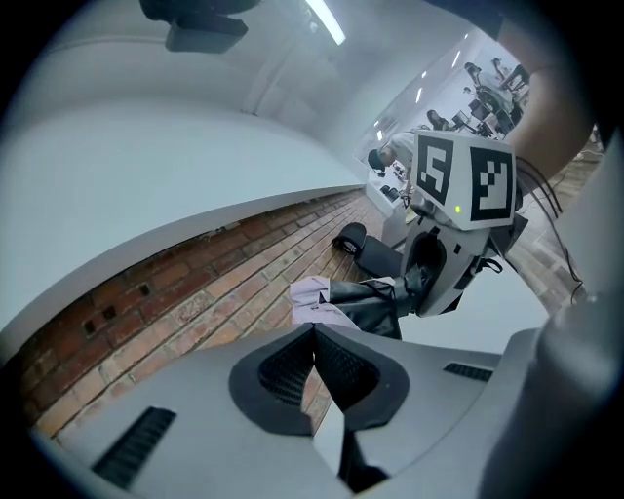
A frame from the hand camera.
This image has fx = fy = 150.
<question>what is distance of the point at x=212, y=255 to the camera
Give it in meters. Format: JSON</question>
<answer>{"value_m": 0.42}</answer>
<question>Can you tell how far the point at x=371, y=224 is from the camera, in meters? Format: JSON</question>
<answer>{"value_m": 1.64}</answer>
<question>The point at x=369, y=246 is how far from the camera, in meters? Format: JSON</question>
<answer>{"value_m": 0.89}</answer>
<question>Estimate depth: the point at x=224, y=297. Give it in meters. Format: JSON</question>
<answer>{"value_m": 0.38}</answer>
<question>From the camera, how far is the point at x=337, y=155, in meters? Format: JSON</question>
<answer>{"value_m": 2.52}</answer>
<question>Depth of the point at x=358, y=132 from the viewer, in meters? Format: JSON</question>
<answer>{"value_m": 2.21}</answer>
